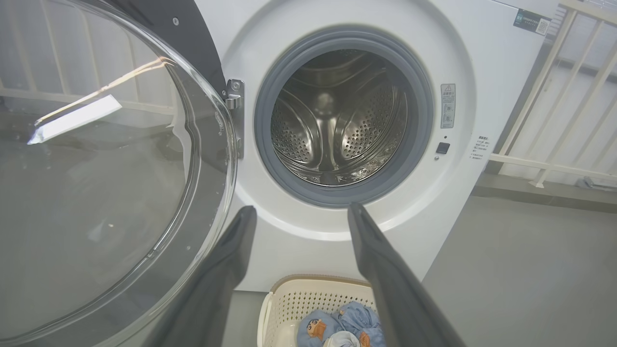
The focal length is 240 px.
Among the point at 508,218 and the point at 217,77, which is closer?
the point at 217,77

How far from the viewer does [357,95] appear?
73.7cm

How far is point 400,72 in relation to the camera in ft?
1.349

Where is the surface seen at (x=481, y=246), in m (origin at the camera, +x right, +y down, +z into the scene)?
(0.731, 0.257, 0.993)

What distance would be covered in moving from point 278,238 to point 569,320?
37.71 inches

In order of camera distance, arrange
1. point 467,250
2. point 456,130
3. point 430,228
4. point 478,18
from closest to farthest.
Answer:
point 478,18
point 456,130
point 430,228
point 467,250

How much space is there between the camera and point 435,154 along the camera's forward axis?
0.483m

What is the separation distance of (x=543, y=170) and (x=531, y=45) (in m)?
1.568

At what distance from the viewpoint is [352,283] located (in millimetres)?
563

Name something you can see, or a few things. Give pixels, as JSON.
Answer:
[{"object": "open door", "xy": [96, 169]}]

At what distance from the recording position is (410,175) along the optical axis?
506 mm

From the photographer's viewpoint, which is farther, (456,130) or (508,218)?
(508,218)

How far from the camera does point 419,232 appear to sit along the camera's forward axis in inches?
21.79

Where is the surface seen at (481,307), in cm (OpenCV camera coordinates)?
(53.0, 37.3, 71.6)

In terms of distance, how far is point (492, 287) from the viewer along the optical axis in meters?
0.795

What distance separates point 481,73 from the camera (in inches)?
15.60

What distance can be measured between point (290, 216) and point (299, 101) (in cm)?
40.2

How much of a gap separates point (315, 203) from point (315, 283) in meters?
0.197
